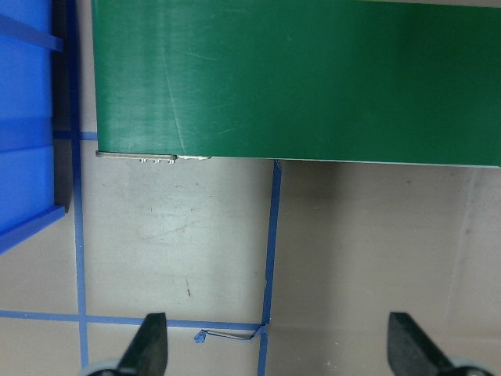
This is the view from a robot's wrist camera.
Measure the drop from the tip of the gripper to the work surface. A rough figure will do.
To bring its tips level with the work surface, the hand must descend 29 centimeters.
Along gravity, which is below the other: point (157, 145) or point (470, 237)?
The one that's lower is point (470, 237).
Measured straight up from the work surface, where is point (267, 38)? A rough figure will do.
Relative to the work surface, the height of point (267, 38) is 7 centimeters.
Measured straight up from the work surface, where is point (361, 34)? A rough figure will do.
Measured up from the work surface, point (361, 34) is at 7 centimeters.
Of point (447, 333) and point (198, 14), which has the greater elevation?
The one that's higher is point (198, 14).
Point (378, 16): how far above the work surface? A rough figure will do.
Point (378, 16) is 7 centimeters above the work surface.
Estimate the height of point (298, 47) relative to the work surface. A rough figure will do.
Relative to the work surface, the height of point (298, 47) is 7 centimeters.
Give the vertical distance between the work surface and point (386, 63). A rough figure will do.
Point (386, 63) is 7 centimeters above the work surface.
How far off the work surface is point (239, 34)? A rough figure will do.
Measured up from the work surface, point (239, 34) is at 7 centimeters.
